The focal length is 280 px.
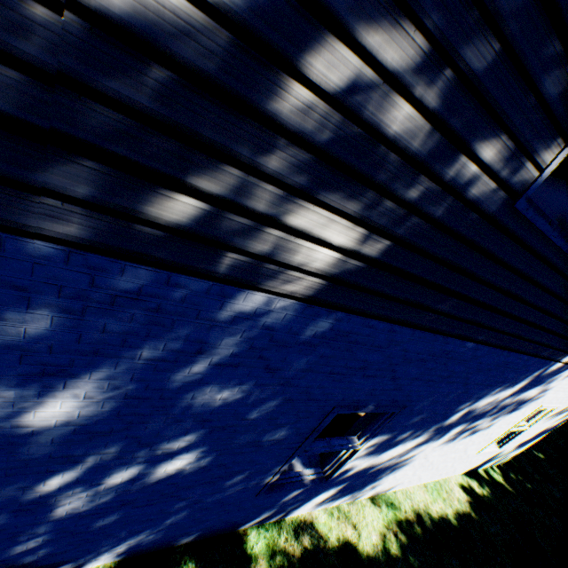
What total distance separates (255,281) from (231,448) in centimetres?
164

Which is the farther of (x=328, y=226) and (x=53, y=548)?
(x=53, y=548)

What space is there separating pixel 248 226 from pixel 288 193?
0.71 feet

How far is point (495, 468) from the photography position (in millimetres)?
7336

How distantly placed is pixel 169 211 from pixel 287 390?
1505 millimetres

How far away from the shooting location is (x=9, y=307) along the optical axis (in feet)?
3.52

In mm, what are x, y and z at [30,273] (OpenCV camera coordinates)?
(-916, -37, 1026)

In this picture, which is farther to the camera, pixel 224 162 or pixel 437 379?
pixel 437 379

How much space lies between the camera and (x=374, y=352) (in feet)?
6.98

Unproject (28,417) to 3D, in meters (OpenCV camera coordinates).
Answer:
(-1.27, 0.67, 1.42)

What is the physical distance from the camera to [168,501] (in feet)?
8.13

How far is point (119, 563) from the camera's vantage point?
2883 millimetres

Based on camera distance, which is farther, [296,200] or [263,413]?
[263,413]

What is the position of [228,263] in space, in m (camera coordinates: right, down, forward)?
(-0.25, -0.09, 1.27)

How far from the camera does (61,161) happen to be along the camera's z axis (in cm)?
87

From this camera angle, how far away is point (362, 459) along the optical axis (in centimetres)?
354

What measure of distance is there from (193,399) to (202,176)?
135 cm

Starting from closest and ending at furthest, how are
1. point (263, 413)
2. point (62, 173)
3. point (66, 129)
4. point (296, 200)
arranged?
point (66, 129) < point (62, 173) < point (296, 200) < point (263, 413)

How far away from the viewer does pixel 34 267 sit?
40.1 inches

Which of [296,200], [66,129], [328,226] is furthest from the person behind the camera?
[328,226]

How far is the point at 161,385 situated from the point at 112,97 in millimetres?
1364

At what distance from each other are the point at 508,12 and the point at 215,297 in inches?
62.4

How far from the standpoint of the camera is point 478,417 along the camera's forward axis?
4160 millimetres
